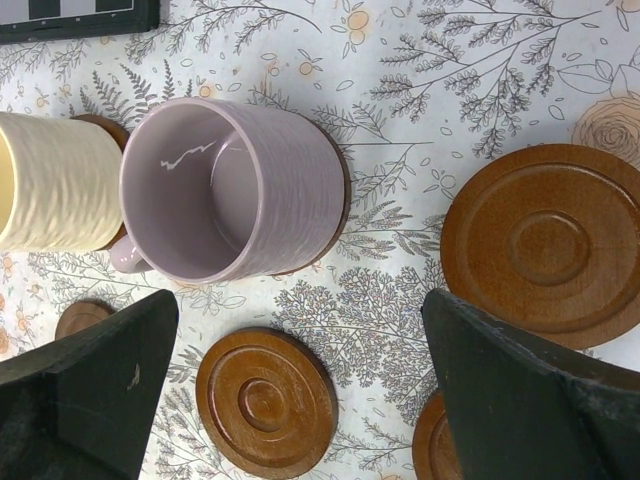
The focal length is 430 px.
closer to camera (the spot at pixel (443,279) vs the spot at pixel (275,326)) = the spot at pixel (443,279)
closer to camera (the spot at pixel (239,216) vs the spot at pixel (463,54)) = the spot at pixel (463,54)
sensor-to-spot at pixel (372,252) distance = 27.7 cm
